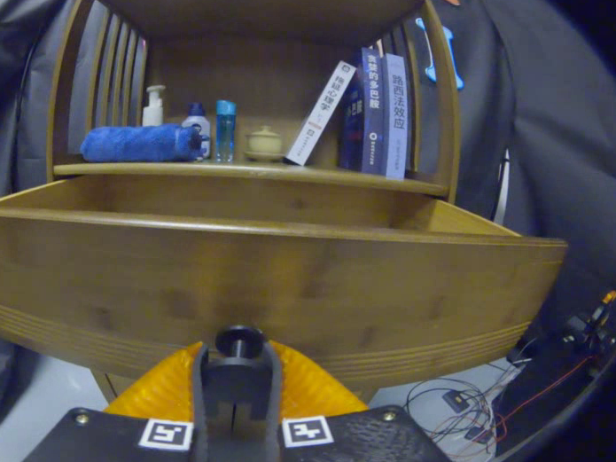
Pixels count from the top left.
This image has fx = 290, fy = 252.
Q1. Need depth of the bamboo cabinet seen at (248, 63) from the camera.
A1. about 570 millimetres

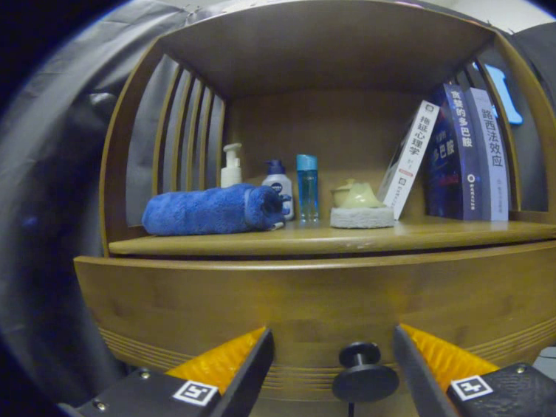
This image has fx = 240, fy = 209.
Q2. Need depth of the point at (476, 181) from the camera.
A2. about 267 millimetres

